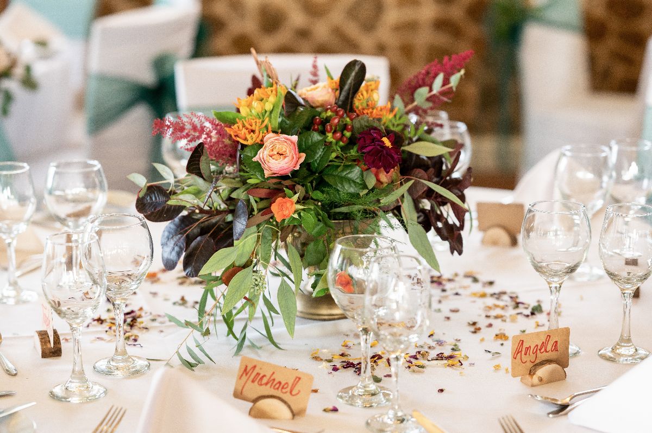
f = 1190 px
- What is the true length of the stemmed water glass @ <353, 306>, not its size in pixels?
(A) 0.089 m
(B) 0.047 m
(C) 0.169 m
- C
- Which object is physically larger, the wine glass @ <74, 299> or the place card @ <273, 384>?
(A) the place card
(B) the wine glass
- B
